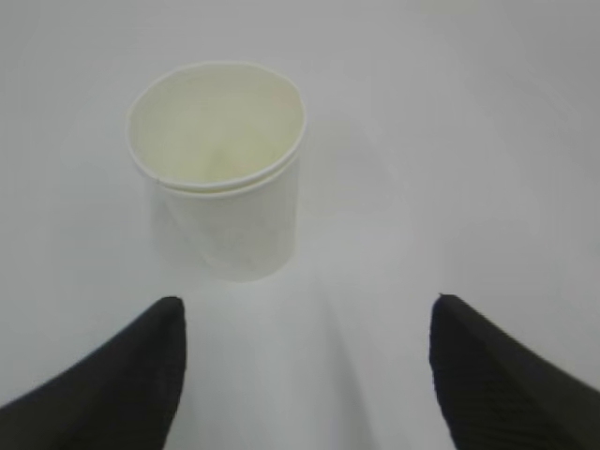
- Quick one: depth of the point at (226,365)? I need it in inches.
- 8.2 inches.
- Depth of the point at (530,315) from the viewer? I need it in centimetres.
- 21.5 centimetres.
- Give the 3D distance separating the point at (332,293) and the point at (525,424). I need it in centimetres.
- 15.2 centimetres.
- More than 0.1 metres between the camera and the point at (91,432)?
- No.
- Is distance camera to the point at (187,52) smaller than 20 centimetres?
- No.
